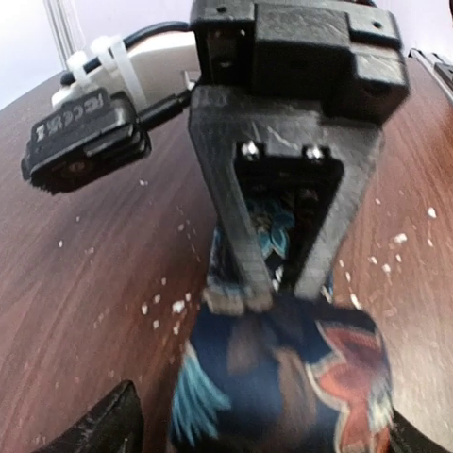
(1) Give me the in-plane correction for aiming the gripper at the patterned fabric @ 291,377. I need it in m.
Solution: Right 0.009m; up 0.040m
